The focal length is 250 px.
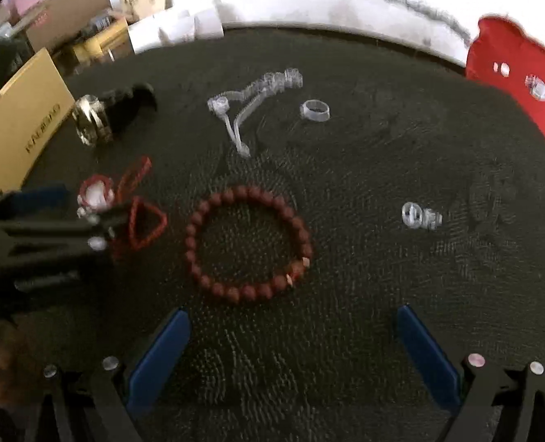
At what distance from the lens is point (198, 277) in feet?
0.387

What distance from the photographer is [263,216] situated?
0.133 meters

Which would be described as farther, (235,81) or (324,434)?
(235,81)

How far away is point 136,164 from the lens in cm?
16.4

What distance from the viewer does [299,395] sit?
0.091 m

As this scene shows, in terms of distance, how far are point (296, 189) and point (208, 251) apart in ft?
0.192

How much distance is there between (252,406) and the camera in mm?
90

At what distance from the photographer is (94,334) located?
0.355ft

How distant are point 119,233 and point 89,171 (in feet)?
0.352

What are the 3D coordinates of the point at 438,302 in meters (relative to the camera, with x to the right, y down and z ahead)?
(0.084, 0.041, 0.103)

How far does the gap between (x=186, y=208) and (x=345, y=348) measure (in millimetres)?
113

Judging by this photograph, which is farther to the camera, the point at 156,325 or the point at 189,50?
the point at 189,50

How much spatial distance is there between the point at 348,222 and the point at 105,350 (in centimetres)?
15.3

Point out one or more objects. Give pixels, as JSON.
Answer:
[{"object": "bead bracelet", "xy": [248, 243]}]

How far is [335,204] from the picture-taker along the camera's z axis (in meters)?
0.134

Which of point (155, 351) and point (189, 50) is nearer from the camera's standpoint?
point (155, 351)

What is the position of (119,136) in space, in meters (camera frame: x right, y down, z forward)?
(-0.137, -0.077, 0.185)

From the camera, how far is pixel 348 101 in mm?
177
